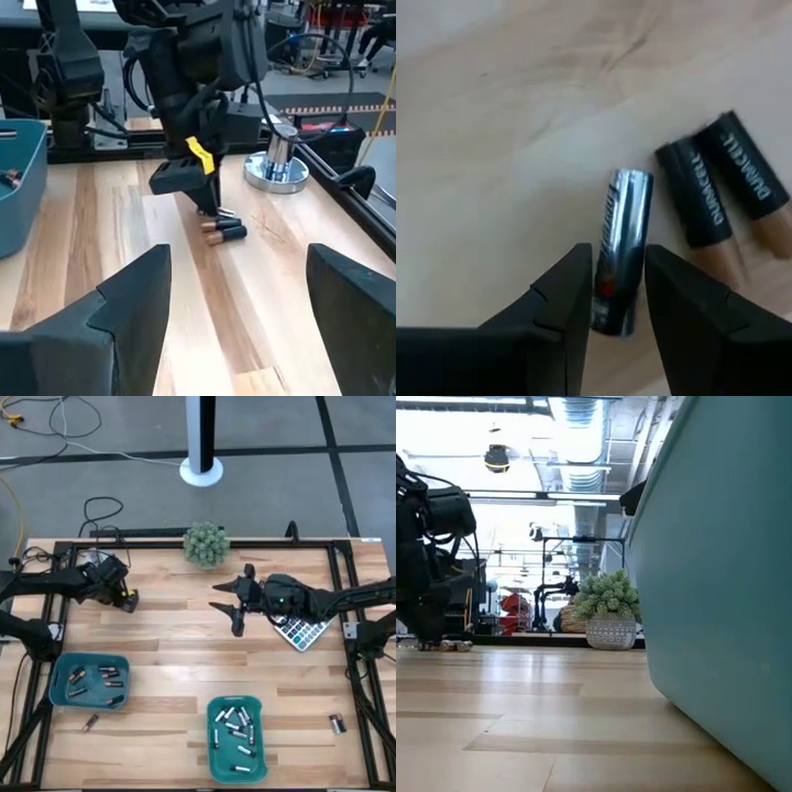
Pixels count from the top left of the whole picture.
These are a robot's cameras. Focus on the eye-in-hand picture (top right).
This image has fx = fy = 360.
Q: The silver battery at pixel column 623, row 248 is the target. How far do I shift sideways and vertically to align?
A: 0.0 in right, 0.2 in up.
